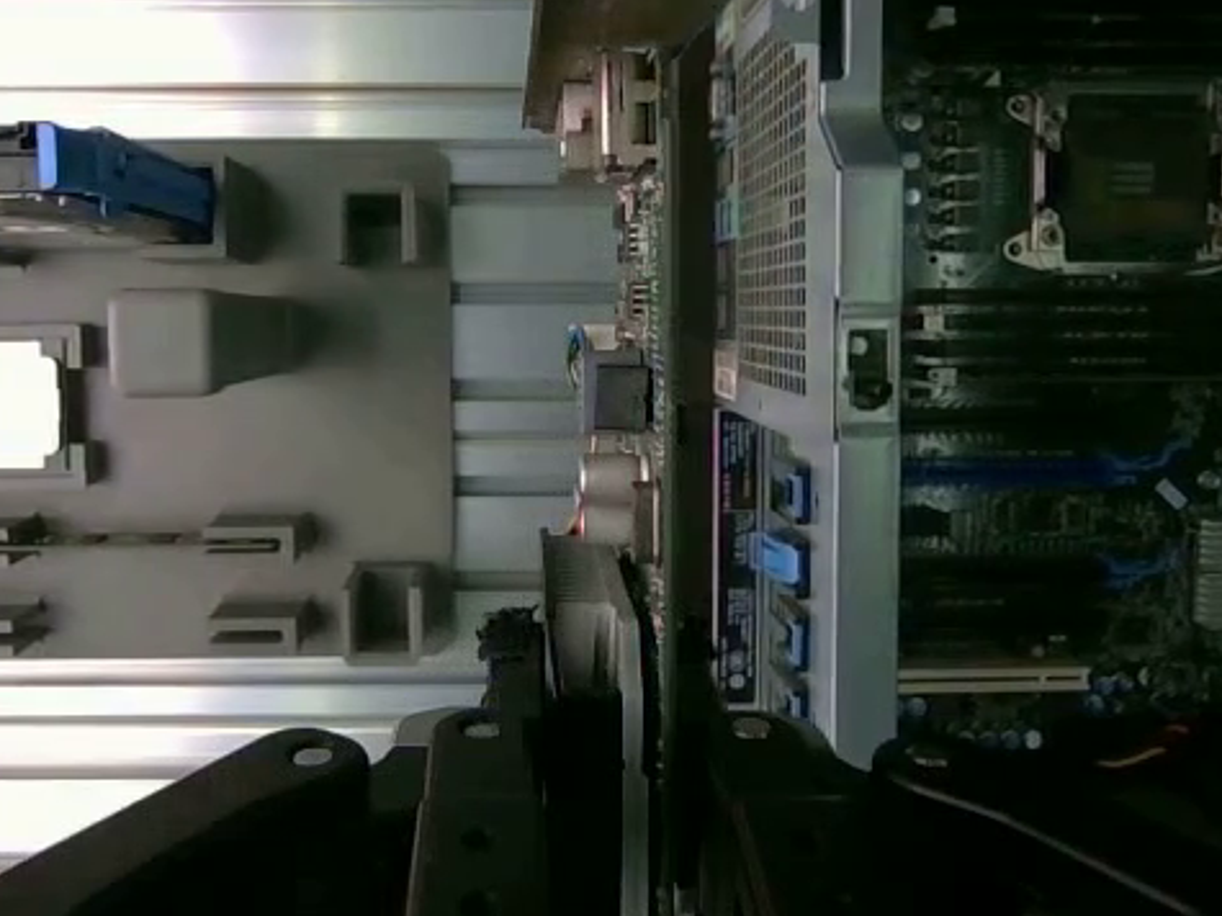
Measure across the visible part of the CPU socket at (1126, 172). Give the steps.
Actual size ≈ 7.4 cm
Endpoints: (1126, 83), (1126, 271)
Size in pixels = 271 - 83 = 188 px
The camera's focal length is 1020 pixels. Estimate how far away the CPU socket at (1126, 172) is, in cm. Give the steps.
Depth = focal length · actual size / size in pixels = 1020 · 7.4 / 188 = 40.1 cm
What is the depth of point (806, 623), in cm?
27.3
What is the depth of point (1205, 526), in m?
0.400
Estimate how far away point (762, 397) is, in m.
0.326
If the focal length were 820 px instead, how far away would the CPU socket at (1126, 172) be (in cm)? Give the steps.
Depth = focal length · actual size / size in pixels = 820 · 7.4 / 188 = 32.3 cm
